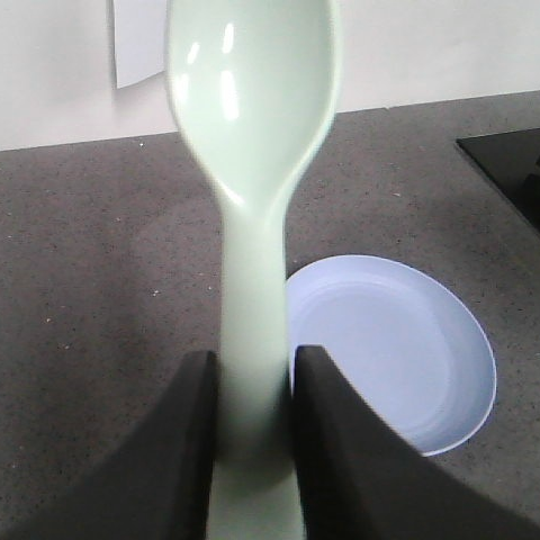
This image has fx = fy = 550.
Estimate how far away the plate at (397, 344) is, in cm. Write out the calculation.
Real size ≈ 21.9 cm
Endpoints: (297, 271), (490, 411)
Size in the image = √((490 − 297)² + (411 − 271)²) = 238 px
Distance from the camera = focal length × real size ÷ size in the image = 550 × 21.9 ÷ 238 = 50.6 cm
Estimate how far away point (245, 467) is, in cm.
10.3
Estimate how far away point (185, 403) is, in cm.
9.1
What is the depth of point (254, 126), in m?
0.128
